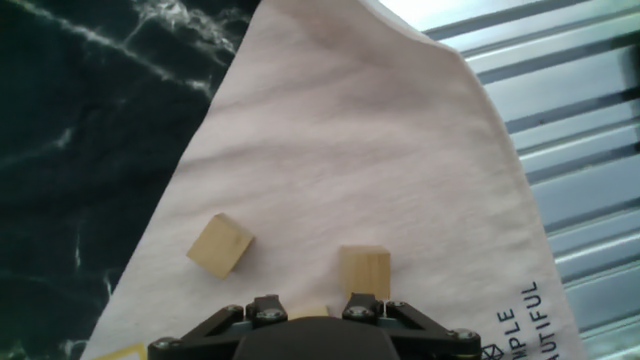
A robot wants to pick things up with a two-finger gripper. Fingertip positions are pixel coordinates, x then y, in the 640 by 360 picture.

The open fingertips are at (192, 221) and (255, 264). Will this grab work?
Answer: Yes

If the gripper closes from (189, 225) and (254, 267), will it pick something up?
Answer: Yes

